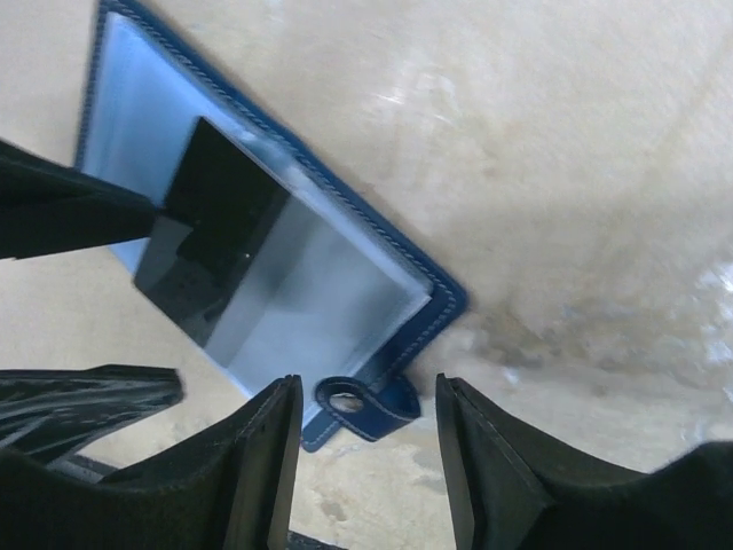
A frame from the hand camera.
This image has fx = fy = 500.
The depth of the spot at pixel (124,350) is 25.2 cm.
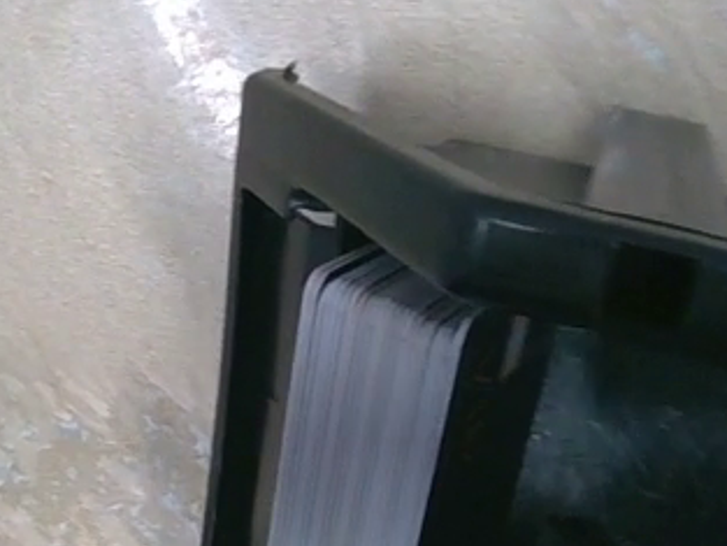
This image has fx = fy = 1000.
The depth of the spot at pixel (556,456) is 17.7 cm.
